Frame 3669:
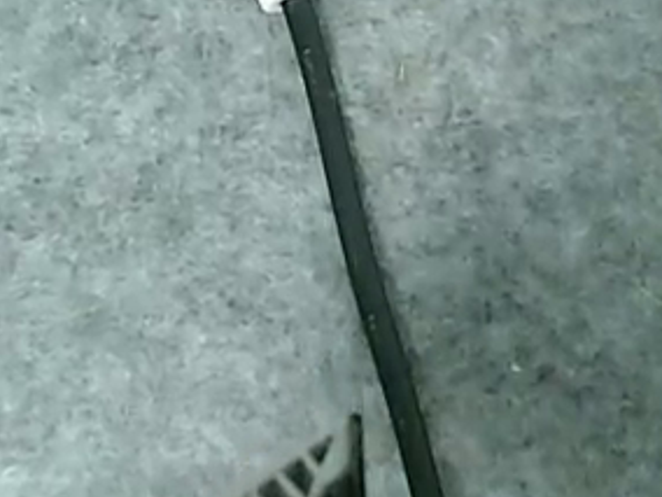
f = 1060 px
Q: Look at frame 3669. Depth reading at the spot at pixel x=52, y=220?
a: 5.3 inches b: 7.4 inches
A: b: 7.4 inches
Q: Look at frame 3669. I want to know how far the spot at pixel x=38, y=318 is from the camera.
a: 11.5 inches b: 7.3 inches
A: b: 7.3 inches
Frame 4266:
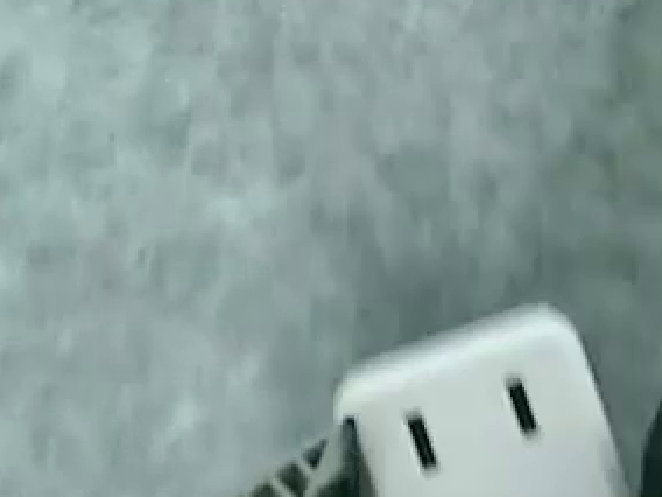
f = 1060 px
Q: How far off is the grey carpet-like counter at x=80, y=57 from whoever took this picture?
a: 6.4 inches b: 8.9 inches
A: a: 6.4 inches
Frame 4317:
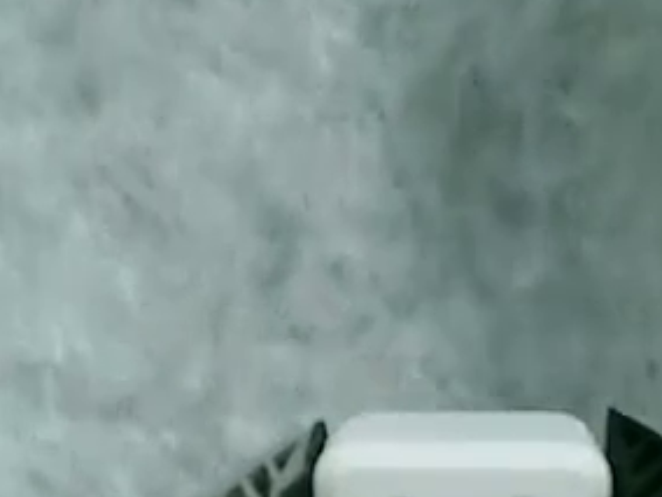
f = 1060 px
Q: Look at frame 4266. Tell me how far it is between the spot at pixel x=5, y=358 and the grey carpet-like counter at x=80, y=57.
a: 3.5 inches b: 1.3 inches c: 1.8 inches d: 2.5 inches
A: c: 1.8 inches
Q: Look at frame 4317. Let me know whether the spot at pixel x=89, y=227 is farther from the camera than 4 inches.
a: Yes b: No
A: a: Yes
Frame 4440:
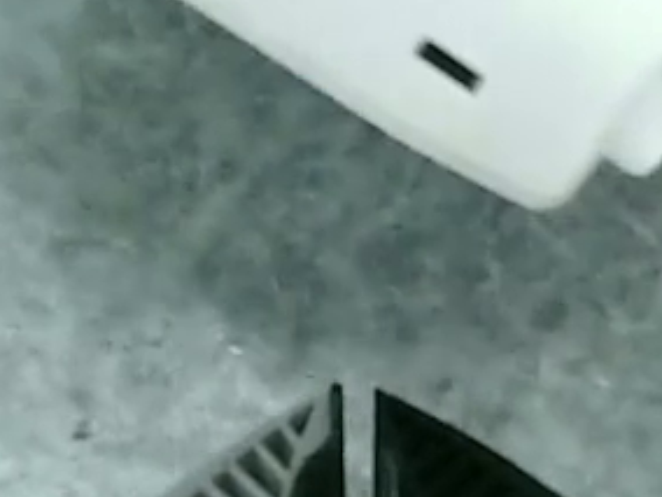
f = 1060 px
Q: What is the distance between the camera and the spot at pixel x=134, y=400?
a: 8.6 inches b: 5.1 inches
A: b: 5.1 inches
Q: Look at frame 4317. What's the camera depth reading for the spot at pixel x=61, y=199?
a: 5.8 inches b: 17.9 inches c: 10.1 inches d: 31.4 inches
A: a: 5.8 inches
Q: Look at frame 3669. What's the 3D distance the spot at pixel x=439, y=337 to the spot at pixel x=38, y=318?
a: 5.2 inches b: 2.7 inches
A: b: 2.7 inches
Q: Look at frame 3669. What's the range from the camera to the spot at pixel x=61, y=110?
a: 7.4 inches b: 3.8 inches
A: a: 7.4 inches
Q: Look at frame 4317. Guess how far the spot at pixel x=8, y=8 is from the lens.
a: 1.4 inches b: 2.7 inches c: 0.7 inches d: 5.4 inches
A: d: 5.4 inches
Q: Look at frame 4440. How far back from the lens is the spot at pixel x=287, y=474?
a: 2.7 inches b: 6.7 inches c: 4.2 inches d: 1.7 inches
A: c: 4.2 inches
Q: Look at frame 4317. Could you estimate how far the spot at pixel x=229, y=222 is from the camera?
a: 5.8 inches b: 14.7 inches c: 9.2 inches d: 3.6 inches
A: a: 5.8 inches
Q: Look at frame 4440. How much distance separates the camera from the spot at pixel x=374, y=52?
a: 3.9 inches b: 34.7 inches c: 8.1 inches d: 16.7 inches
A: a: 3.9 inches
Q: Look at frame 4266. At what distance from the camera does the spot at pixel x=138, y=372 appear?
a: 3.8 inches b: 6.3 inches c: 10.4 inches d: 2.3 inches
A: b: 6.3 inches
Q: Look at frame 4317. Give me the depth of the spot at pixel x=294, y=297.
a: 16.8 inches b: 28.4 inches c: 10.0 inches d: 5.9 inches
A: d: 5.9 inches
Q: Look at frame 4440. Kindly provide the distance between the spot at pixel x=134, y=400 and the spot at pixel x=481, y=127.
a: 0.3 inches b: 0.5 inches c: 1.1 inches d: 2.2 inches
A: d: 2.2 inches
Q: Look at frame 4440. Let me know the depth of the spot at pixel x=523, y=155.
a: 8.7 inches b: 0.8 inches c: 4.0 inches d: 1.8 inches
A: c: 4.0 inches
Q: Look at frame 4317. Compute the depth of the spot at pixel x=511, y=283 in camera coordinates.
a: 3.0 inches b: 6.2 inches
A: b: 6.2 inches
